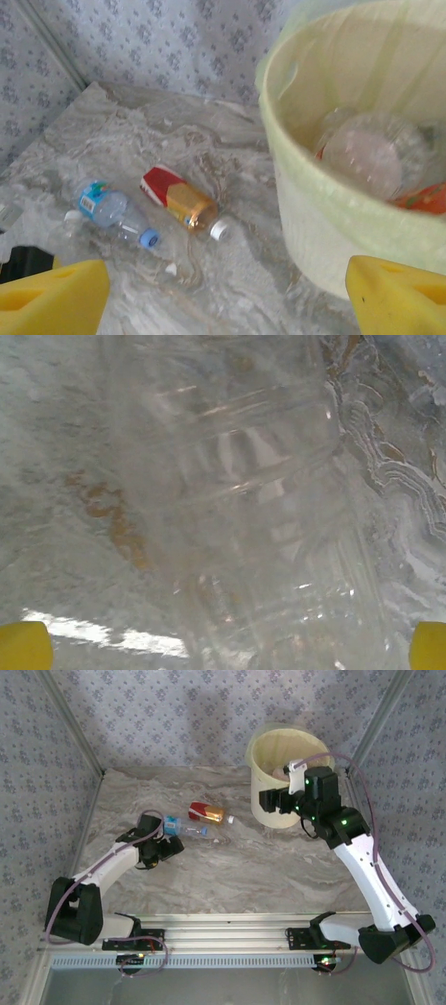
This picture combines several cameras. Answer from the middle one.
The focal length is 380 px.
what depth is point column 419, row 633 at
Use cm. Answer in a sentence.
The distance between the lens and point column 419, row 633 is 8.9cm.
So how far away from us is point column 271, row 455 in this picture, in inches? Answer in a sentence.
The camera sees point column 271, row 455 at a depth of 5.9in.
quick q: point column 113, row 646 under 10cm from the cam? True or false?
false
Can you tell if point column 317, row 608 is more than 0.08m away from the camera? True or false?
true
